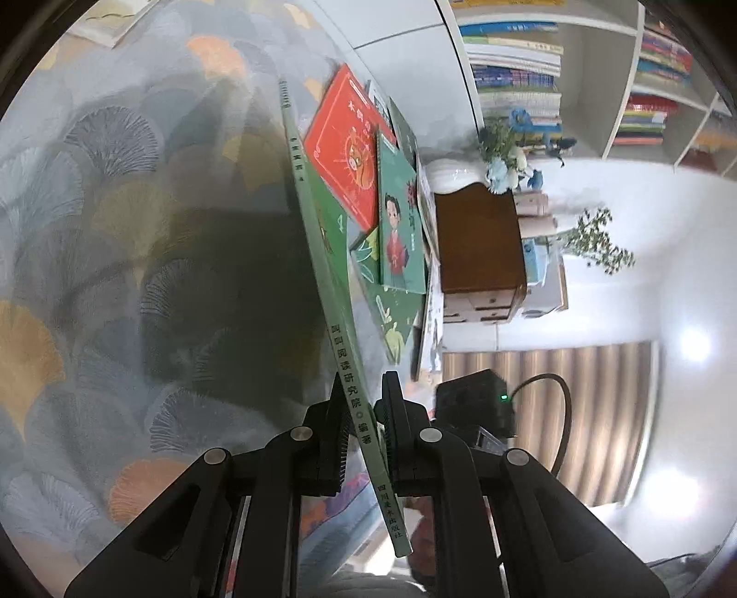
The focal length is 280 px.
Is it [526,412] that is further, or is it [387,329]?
[526,412]

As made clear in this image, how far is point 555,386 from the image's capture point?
1587 millimetres

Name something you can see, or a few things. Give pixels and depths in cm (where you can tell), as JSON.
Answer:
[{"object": "large dark green book", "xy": [392, 322], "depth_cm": 35.8}, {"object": "cover", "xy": [400, 229], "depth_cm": 37.9}, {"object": "red book", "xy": [343, 152], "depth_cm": 26.5}, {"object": "patterned tablecloth", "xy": [115, 207]}]

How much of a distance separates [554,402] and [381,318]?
1919 mm

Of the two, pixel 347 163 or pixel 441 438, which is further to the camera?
pixel 347 163

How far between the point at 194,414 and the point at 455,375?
2.01 meters

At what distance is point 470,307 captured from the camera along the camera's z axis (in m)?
1.03

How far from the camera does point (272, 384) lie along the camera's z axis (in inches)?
6.76

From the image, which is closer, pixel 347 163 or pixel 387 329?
pixel 347 163

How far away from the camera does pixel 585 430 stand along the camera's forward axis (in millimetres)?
1413

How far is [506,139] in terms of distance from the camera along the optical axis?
1.755ft

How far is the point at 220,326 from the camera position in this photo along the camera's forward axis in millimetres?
139

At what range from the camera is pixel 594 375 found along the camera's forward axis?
4.746 feet

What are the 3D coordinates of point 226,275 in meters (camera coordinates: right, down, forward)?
(-0.077, -0.017, 0.144)

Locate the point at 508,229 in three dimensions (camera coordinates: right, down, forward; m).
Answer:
(0.387, -0.209, 0.677)

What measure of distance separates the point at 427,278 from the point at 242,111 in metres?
0.42

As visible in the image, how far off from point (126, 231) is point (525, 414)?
215.6 centimetres

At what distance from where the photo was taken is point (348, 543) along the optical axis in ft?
0.78
